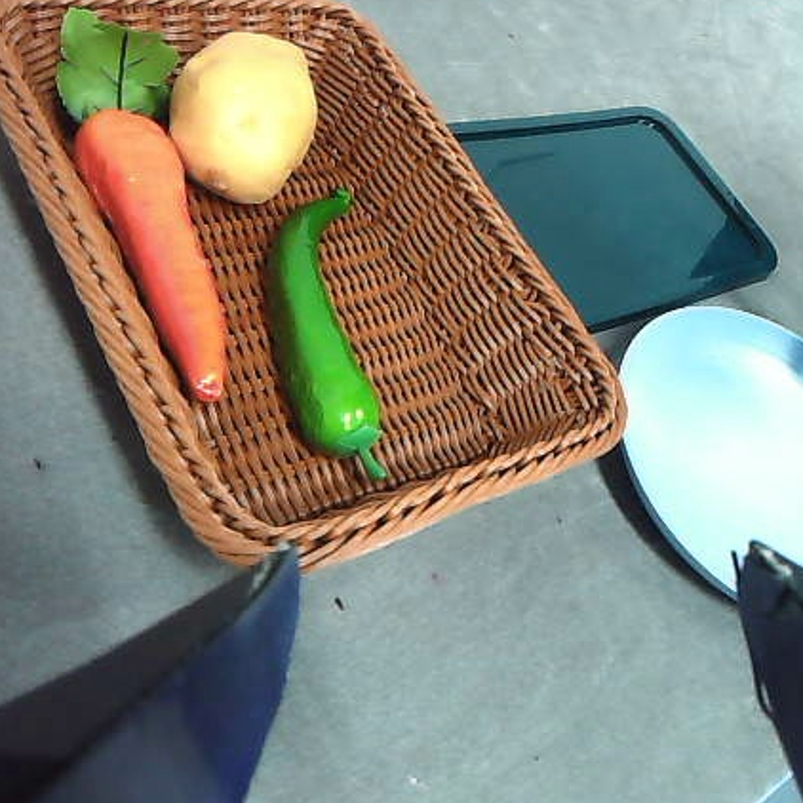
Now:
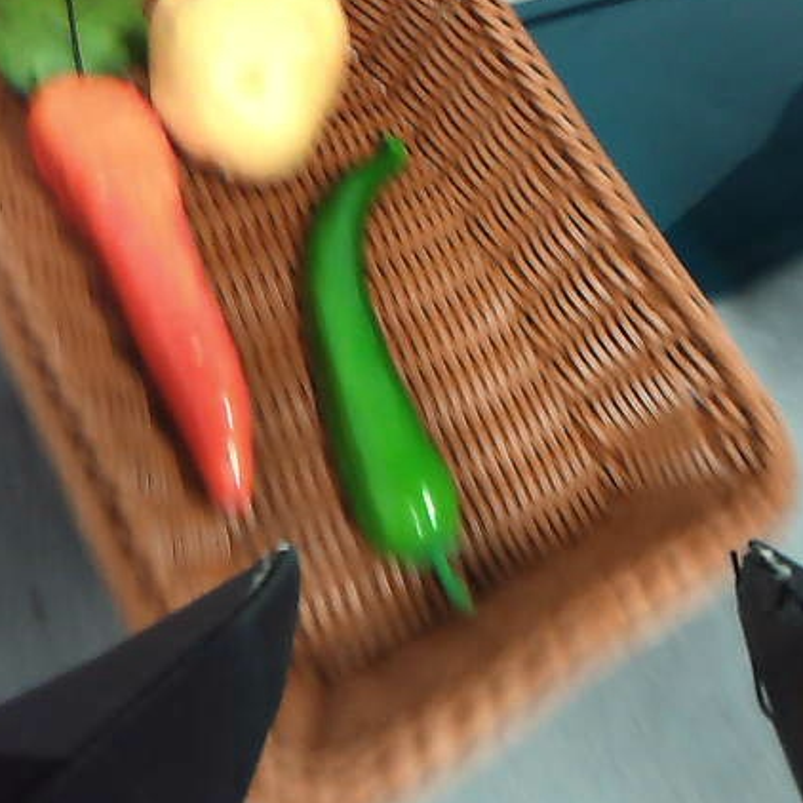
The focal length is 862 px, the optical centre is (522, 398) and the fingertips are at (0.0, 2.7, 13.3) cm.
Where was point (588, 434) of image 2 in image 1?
[477, 400]
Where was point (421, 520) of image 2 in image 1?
[350, 418]
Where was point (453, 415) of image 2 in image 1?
[377, 376]
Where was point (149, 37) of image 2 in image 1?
[173, 93]
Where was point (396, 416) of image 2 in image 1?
[337, 352]
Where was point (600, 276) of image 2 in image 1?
[491, 284]
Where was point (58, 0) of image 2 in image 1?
[114, 56]
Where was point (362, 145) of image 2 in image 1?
[317, 194]
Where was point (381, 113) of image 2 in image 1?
[333, 177]
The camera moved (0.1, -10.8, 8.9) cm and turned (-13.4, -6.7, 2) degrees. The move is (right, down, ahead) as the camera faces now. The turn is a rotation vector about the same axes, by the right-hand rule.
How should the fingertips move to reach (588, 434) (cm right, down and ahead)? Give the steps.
Same point in image 1: (477, 400)
Lens distortion: small
With the camera's turn undone = (477, 400) rotated by (13.4, 6.7, -2) degrees = (575, 194)
Disparity in y = 194 - 434 = -240 px
Pixels from centre = 194 - 398 = -204 px
Depth = (focal length * move down - pixels from centre * move ahead) / disparity = (862 * (-10.8) - (-204) * 8.9) / (-240) = (-9309.6 - (-1815.6)) / (-240) = -7494 / (-240) = 31.2 cm
Right of the camera = (x - centre x) * depth / focal length = (588 - 522) * 31.2 / 862 = 2.4 cm
Down from the camera = (y - centre y) * depth / focal length = (434 - 398) * 31.2 / 862 = 1.3 cm
Offset = (right, down, depth) - fingertips = (2.4, 1.3, 31.2) - (0.0, 2.7, 13.3) = (2.4, -1.4, 17.9) cm
Between the fingers? no
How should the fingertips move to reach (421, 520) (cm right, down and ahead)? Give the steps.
Same point in image 1: (350, 418)
Lens distortion: small
With the camera's turn undone = (350, 418) rotated by (13.4, 6.7, -2) degrees = (448, 219)
Disparity in y = 219 - 520 = -301 px
Pixels from centre = 219 - 398 = -179 px
Depth = (focal length * move down - pixels from centre * move ahead) / disparity = (862 * (-10.8) - (-179) * 8.9) / (-301) = (-9309.6 - (-1593.1)) / (-301) = -7716.5 / (-301) = 25.6 cm
Right of the camera = (x - centre x) * depth / focal length = (421 - 522) * 25.6 / 862 = -3.0 cm
Down from the camera = (y - centre y) * depth / focal length = (520 - 398) * 25.6 / 862 = 3.6 cm
Offset = (right, down, depth) - fingertips = (-3.0, 3.6, 25.6) - (0.0, 2.7, 13.3) = (-3.0, 0.9, 12.3) cm
Between the fingers? no
